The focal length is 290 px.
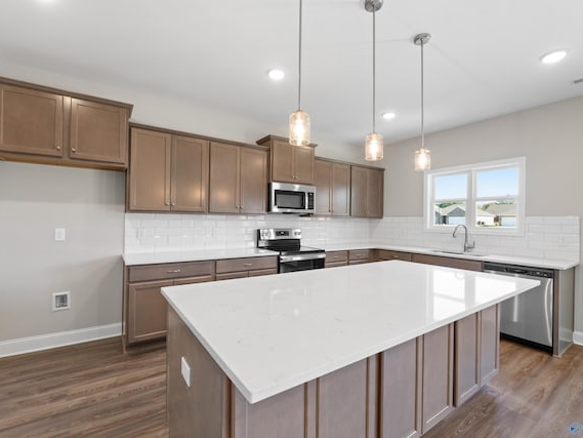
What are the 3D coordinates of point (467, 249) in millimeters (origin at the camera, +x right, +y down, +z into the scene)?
(2364, 415, 3960)

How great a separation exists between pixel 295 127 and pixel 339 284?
0.97 meters

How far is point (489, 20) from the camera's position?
2017 mm

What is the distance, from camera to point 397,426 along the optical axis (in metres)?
1.31

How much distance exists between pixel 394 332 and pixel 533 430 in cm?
163

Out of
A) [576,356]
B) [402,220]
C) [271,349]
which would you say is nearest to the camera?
[271,349]

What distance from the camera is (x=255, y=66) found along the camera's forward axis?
2.61m

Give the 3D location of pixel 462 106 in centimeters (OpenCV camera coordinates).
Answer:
(200, -132, 344)

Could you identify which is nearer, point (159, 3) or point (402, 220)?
point (159, 3)

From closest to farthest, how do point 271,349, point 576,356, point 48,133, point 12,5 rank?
point 271,349 → point 12,5 → point 48,133 → point 576,356

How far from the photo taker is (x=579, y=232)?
3.13 metres

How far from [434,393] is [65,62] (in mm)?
3717

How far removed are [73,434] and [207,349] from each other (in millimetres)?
1504

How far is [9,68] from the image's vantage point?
253cm

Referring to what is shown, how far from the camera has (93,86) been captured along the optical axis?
2881 millimetres

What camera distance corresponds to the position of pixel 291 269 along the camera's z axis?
11.8 feet

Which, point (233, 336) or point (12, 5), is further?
point (12, 5)

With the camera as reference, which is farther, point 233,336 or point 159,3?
point 159,3

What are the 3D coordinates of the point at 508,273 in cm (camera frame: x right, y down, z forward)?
(228, 57, 311)

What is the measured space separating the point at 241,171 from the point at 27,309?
249 cm

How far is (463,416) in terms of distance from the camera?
1.93 metres

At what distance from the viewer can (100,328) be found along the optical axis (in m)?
2.96

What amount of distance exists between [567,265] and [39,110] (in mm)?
5032
